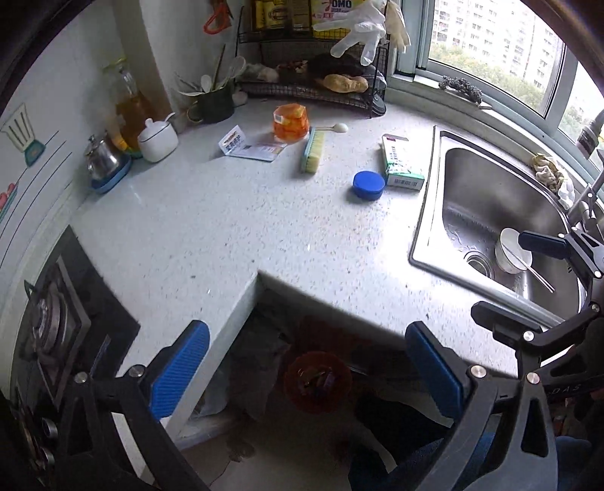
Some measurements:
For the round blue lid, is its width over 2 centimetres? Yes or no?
Yes
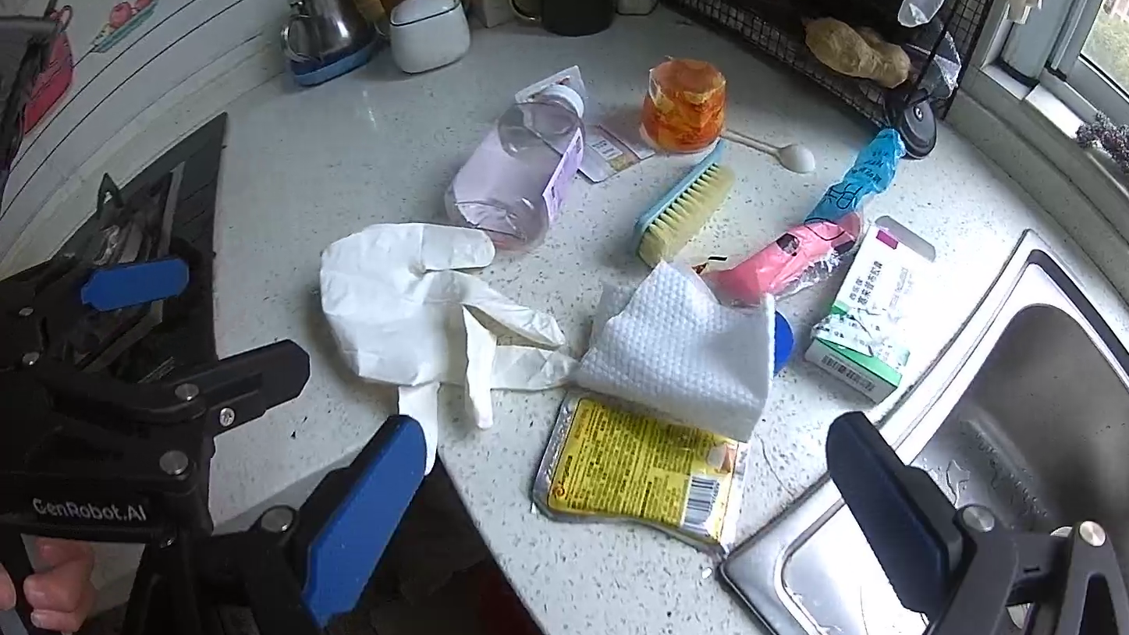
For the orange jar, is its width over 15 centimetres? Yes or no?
No
